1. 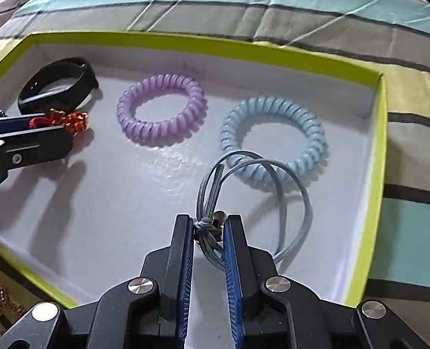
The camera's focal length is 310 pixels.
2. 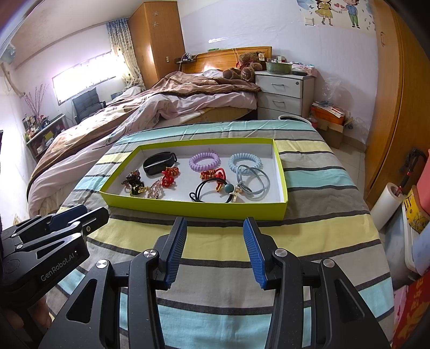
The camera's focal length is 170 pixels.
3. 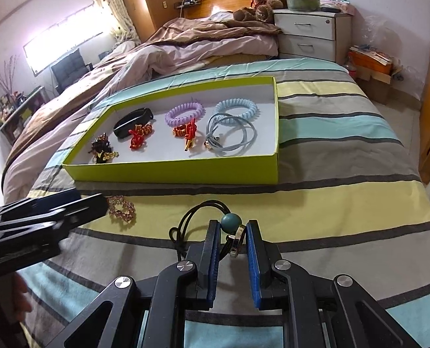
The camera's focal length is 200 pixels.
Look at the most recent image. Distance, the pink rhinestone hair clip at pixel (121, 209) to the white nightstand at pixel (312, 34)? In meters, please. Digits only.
1.227
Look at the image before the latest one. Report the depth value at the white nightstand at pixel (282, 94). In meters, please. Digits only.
1.025
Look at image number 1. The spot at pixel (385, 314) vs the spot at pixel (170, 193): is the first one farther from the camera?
no
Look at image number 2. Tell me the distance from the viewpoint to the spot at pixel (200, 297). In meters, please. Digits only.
0.130
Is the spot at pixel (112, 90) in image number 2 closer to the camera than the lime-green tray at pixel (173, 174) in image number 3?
no
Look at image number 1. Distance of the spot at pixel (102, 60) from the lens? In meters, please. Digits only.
0.209
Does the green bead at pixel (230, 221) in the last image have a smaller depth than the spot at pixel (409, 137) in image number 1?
yes
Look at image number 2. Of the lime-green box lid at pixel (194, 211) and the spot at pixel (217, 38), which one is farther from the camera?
spot at pixel (217, 38)
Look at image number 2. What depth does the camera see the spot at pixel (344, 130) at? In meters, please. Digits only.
1.115
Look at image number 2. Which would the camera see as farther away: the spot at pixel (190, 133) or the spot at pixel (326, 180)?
spot at pixel (190, 133)
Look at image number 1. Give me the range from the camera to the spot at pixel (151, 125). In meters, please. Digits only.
0.170
